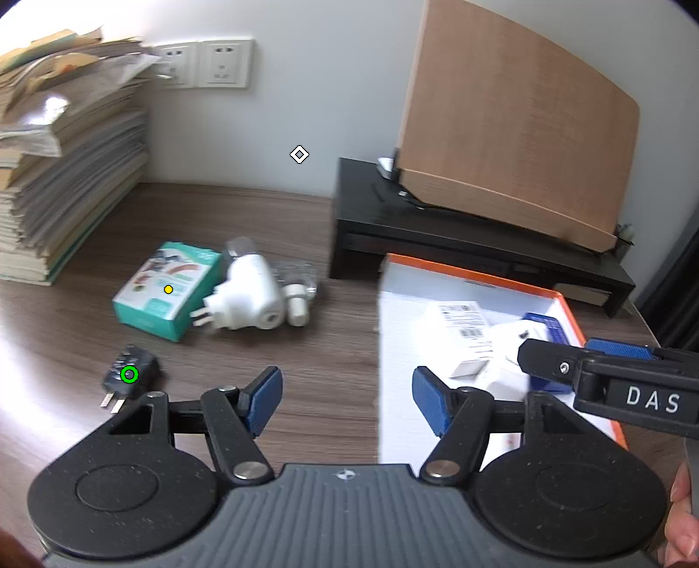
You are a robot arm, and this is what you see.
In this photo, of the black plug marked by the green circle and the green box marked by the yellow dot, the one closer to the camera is the black plug.
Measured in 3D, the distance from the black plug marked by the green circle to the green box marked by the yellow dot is 9.0 cm.
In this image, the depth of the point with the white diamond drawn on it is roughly 47.8 cm.
